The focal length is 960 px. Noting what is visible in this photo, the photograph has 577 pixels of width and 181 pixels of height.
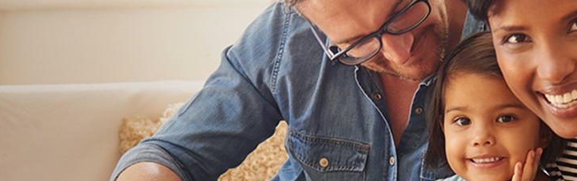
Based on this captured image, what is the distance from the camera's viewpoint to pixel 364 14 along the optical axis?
124 centimetres

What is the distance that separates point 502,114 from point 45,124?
0.83 m

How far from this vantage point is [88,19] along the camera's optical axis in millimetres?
2815

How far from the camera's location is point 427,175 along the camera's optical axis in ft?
4.42

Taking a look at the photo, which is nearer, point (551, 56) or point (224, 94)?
point (551, 56)

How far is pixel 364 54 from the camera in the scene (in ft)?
4.24

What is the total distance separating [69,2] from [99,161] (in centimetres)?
117

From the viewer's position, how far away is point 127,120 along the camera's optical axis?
1758mm

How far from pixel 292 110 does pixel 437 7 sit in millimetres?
274

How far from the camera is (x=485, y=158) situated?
1171mm

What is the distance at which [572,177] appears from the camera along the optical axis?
1.17m

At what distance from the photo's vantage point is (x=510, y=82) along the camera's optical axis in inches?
42.3

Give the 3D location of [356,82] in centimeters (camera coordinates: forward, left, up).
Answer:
(140, -9, 1)

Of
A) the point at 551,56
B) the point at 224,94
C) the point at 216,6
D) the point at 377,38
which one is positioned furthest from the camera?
the point at 216,6

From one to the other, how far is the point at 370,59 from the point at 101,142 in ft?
2.09

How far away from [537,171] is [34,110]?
856 millimetres

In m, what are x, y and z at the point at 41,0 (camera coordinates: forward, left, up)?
(2.80, 0.74, 0.27)

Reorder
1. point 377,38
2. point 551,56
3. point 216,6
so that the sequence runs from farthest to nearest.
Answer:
1. point 216,6
2. point 377,38
3. point 551,56

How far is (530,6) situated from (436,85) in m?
0.24

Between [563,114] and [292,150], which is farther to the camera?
[292,150]

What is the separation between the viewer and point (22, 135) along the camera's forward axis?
5.31 feet

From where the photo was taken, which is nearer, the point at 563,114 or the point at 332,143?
the point at 563,114

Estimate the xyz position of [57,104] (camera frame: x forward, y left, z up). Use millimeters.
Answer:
(1679, 411, -25)
